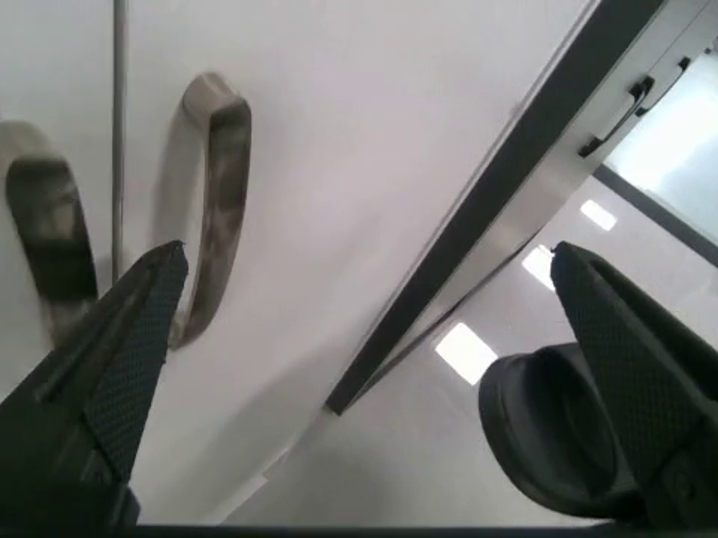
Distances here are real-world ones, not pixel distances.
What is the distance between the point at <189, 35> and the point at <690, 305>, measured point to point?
2034 millimeters

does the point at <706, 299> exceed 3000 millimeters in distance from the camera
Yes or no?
no

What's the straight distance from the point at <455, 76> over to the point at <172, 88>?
145 millimeters

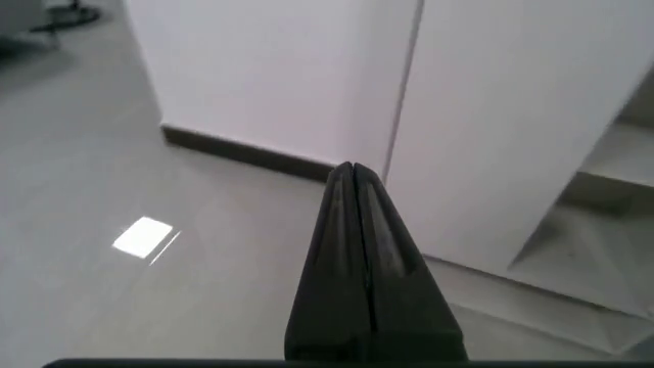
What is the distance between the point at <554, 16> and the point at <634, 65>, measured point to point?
77 millimeters

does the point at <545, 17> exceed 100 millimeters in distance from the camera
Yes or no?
yes

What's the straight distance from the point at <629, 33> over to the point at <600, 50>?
19 millimeters

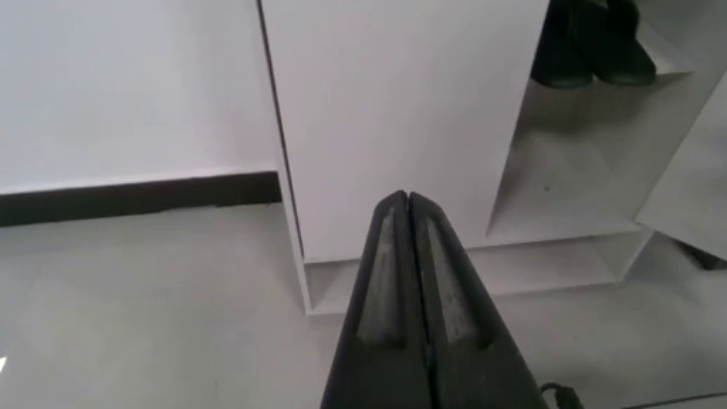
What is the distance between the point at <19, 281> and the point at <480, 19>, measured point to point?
637 millimeters

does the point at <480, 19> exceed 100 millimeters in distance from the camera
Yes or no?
yes

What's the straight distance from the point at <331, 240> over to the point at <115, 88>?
315 millimeters

